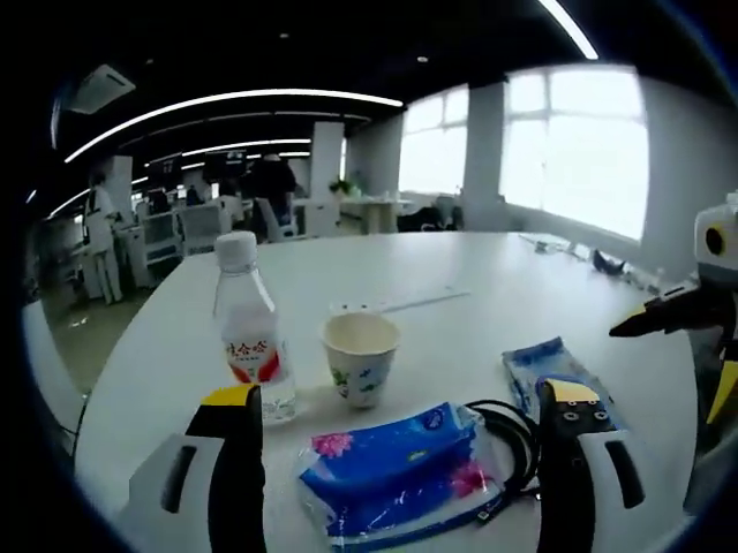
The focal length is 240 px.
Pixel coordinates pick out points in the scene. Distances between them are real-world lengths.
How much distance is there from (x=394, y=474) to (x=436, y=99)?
173.45 inches

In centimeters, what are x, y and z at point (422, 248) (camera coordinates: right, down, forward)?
(9.8, -12.0, 83.9)

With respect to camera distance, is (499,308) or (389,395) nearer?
(389,395)

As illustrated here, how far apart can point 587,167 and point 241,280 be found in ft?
8.631

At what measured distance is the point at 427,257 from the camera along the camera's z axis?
73.7 cm

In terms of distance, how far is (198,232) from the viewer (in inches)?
67.41

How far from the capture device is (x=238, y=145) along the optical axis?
4018 mm

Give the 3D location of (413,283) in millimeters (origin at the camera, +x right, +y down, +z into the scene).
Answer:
(42, 2, 542)

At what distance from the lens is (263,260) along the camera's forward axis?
2.087ft

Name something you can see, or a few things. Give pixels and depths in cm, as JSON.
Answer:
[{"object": "blue tissue pack", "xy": [392, 467], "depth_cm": 13.6}, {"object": "white table", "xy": [484, 288], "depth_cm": 53.9}]

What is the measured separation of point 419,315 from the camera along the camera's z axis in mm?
416

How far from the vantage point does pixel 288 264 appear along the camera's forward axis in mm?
620

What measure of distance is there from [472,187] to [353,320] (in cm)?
314.7

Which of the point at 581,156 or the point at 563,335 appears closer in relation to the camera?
the point at 563,335

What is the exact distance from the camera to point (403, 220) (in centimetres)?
267.5

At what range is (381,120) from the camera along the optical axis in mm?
4595

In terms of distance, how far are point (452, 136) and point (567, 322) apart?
3517 millimetres

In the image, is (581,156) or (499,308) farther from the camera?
(581,156)
